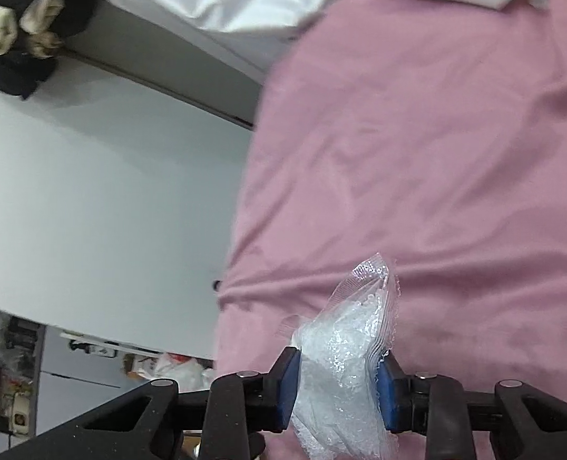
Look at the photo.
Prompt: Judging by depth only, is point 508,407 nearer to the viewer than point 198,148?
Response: yes

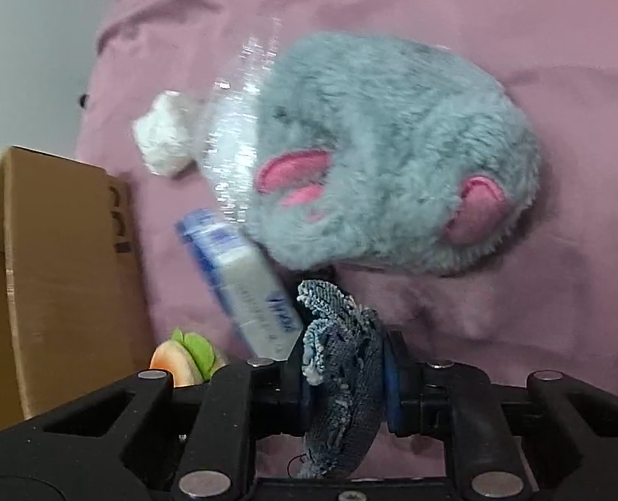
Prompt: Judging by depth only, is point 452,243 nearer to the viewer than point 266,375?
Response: no

